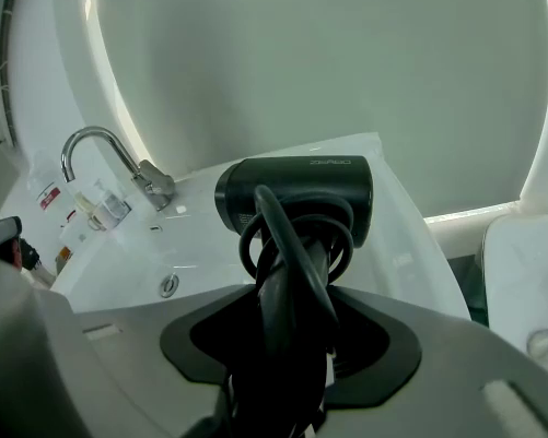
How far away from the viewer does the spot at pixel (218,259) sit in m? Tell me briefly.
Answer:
The z-distance from the camera to the spot at pixel (218,259) is 0.354m.
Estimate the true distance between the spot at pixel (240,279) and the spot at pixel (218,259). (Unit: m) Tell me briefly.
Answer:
The 3D distance between the spot at pixel (240,279) and the spot at pixel (218,259) comes to 0.068m.
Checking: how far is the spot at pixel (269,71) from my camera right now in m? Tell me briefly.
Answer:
In camera coordinates, the spot at pixel (269,71) has a depth of 0.295m.
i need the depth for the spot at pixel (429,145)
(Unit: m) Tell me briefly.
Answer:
The camera is separated from the spot at pixel (429,145) by 0.300m.
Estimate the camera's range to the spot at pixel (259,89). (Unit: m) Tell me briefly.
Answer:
The spot at pixel (259,89) lies at roughly 0.327m from the camera.
